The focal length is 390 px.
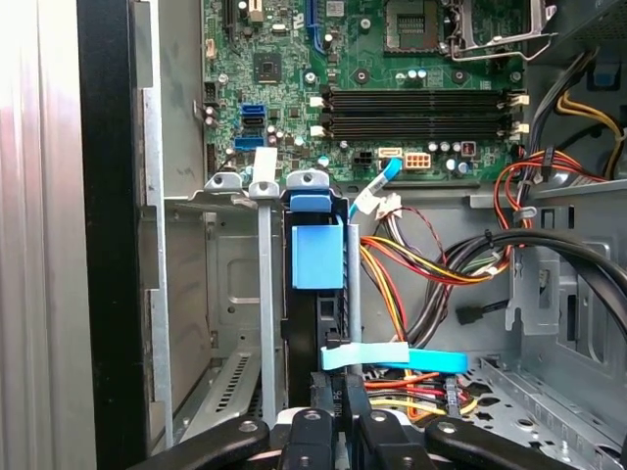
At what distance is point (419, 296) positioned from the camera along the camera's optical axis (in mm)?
316

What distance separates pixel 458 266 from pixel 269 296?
15.6 centimetres

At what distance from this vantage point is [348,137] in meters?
0.29

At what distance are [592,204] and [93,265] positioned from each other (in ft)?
0.86

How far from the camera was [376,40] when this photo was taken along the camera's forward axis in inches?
11.51

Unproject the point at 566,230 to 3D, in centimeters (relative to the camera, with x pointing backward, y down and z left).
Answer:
(-25.0, -0.6, -16.5)

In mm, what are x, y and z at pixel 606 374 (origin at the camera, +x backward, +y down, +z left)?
(-220, 77, -168)

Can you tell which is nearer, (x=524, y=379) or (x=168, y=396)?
(x=168, y=396)

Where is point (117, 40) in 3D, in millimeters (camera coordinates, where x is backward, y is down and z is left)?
(-136, -71, 70)

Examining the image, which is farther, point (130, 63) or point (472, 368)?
point (472, 368)

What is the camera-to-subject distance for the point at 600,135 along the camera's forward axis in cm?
30.6

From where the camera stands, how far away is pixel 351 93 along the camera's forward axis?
288mm

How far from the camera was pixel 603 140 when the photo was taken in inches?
12.11

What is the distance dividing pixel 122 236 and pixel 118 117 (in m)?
0.04

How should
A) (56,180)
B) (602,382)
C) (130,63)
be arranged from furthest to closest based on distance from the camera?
(56,180)
(602,382)
(130,63)

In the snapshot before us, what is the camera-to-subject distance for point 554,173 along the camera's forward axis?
0.27 metres

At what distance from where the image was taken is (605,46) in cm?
27.6

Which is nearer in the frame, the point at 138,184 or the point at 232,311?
the point at 138,184

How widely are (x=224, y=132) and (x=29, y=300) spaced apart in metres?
0.21

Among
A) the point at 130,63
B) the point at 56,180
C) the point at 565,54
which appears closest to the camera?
the point at 130,63

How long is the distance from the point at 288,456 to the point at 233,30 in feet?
0.96

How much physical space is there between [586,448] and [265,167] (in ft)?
0.74

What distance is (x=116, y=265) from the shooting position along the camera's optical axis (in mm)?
140
